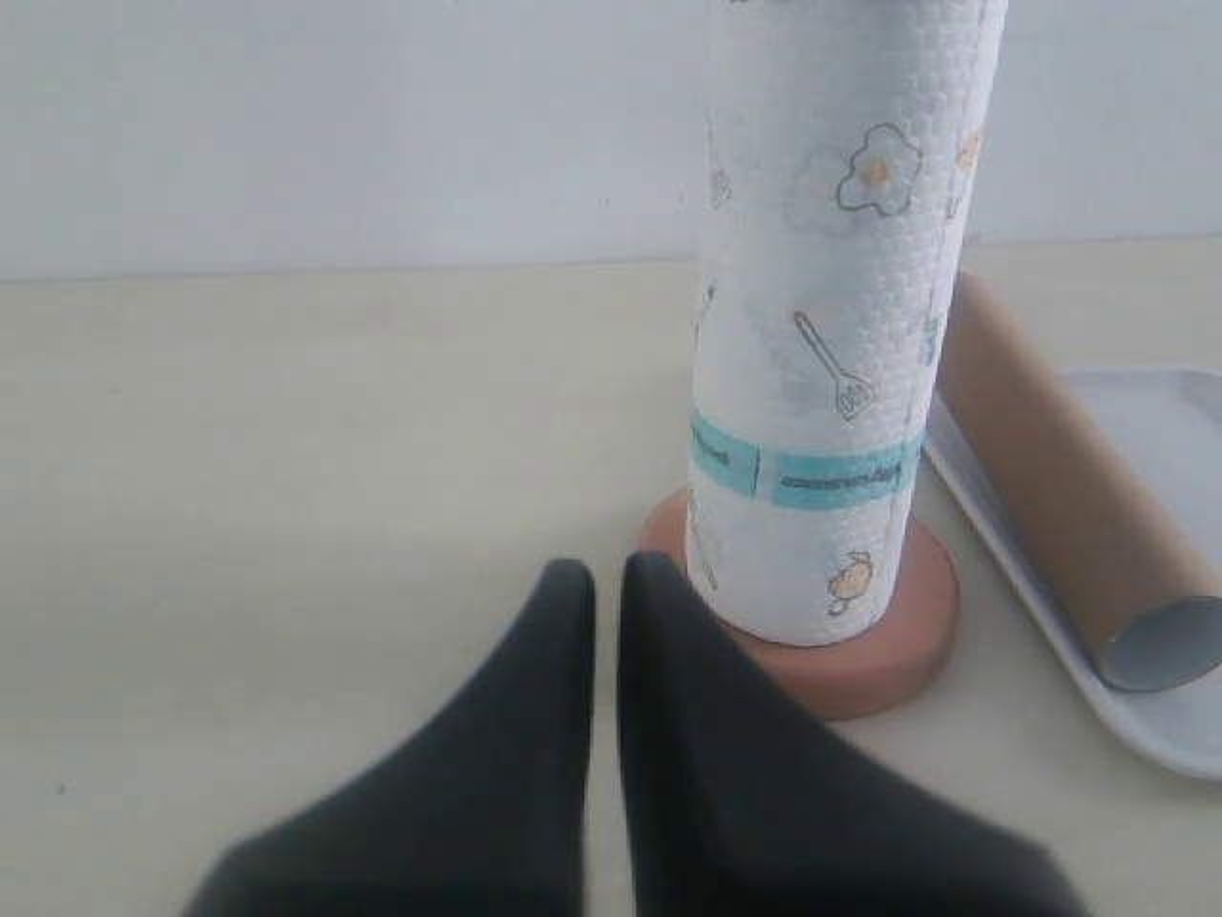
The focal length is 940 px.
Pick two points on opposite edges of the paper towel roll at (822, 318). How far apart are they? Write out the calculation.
Physical size ≈ 7.0 cm
Endpoints: (696, 313), (943, 324)
Size in pixels = √((943 − 696)² + (324 − 313)²) = 247 px
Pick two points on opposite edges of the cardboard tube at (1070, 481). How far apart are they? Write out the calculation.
Physical size ≈ 5.1 cm
Endpoints: (1011, 517), (1117, 453)
Size in pixels = √((1117 − 1011)² + (517 − 453)²) = 124 px
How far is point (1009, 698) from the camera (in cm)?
34.8
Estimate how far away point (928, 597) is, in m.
0.362
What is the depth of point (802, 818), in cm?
6.1
